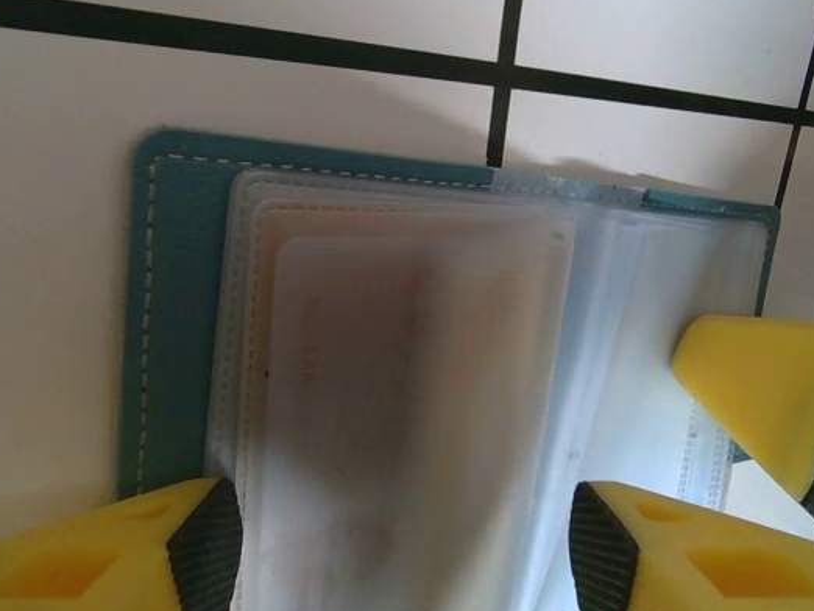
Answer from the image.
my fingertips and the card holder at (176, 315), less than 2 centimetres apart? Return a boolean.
false
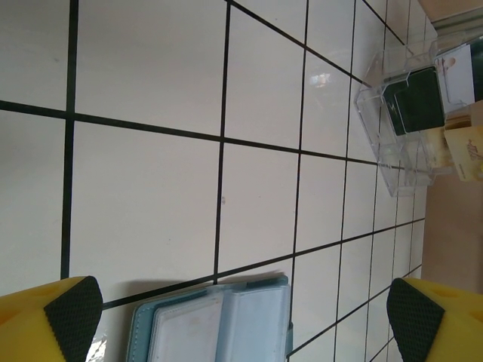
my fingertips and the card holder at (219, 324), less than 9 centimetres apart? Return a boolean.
false
